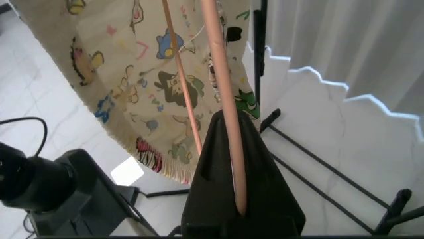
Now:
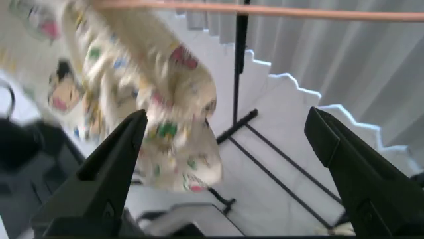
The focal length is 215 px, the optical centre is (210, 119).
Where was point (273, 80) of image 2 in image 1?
[294, 75]
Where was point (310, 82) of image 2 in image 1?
[335, 74]
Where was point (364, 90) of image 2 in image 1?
[398, 78]
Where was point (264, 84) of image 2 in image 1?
[285, 81]
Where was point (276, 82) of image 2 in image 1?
[297, 77]
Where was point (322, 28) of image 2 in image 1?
[345, 16]
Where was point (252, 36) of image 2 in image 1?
[268, 31]
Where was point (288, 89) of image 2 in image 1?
[310, 83]
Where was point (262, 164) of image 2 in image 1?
[291, 166]
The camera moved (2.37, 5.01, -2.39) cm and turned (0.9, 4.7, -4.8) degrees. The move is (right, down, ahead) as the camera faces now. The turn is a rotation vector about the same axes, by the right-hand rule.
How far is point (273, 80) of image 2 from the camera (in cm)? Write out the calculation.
Match in image 1: (294, 75)
Lens distortion: small
Without the rotation = (294, 75) rotated by (-0.9, -4.7, 4.8) degrees = (277, 86)
Disparity in y = 86 - 80 = 6 px, too small to triangulate
Depth by eye: about 157.2 cm
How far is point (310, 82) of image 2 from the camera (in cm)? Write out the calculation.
Match in image 1: (335, 74)
Lens distortion: small
Without the rotation = (335, 74) rotated by (-0.9, -4.7, 4.8) degrees = (315, 89)
Disparity in y = 89 - 82 = 7 px, too small to triangulate
Depth by eye: about 143.6 cm
